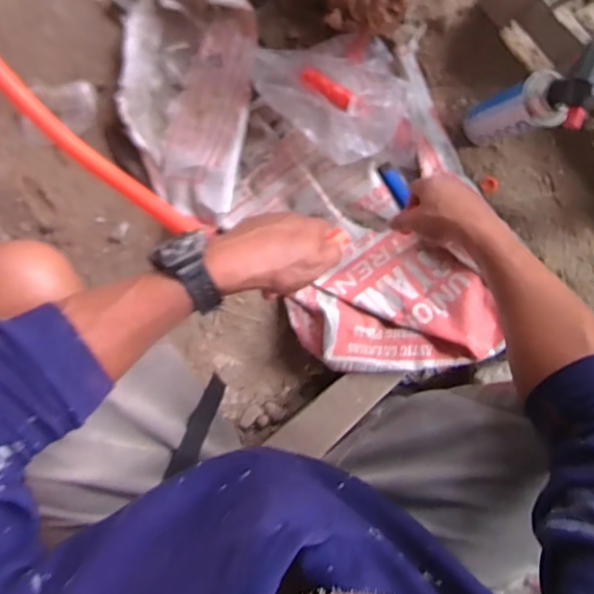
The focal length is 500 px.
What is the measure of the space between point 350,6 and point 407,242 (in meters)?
0.368

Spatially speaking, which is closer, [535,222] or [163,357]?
[163,357]

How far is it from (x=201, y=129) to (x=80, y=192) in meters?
0.235

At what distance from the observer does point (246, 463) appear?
45.1 centimetres

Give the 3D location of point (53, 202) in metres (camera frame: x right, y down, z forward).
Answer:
(-0.411, -0.160, 0.850)

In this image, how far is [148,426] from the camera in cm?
51.6

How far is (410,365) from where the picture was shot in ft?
2.568

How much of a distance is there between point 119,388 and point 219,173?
16.99 inches

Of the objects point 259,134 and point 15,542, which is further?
point 259,134

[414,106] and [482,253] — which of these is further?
[414,106]

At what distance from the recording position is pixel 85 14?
2.639ft

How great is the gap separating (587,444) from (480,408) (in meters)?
0.128

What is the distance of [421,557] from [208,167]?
0.638 metres

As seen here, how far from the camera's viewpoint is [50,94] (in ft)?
2.690

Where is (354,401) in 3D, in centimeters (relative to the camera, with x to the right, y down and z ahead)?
(9.2, 16.8, 80.5)

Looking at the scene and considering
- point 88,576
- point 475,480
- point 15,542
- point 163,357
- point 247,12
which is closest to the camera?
point 88,576

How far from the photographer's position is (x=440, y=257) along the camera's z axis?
824 mm

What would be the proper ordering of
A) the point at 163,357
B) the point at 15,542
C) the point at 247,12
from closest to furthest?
the point at 15,542, the point at 163,357, the point at 247,12

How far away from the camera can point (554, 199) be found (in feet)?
2.785

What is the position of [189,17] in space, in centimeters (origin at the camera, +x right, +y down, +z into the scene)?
(-16.6, -43.3, 78.0)

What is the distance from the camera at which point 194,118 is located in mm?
815

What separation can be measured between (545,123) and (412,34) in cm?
29.1

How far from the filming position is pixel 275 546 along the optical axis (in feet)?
0.929
